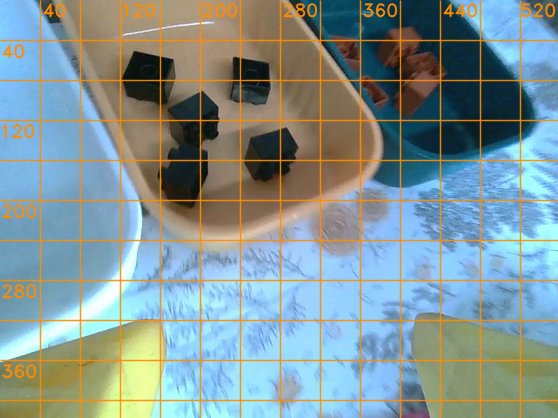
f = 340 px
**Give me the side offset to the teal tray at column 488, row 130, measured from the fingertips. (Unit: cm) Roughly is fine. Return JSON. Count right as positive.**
{"right_cm": 19}

